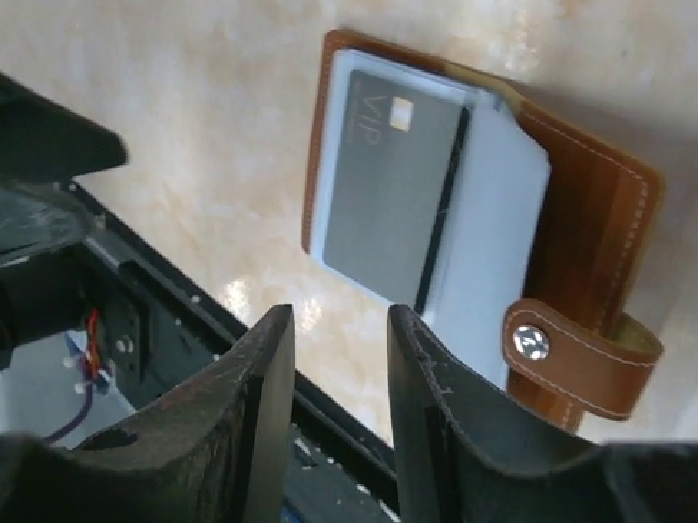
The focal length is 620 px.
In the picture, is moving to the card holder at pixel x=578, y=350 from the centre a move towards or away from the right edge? towards
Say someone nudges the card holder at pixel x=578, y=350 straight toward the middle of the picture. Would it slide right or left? left
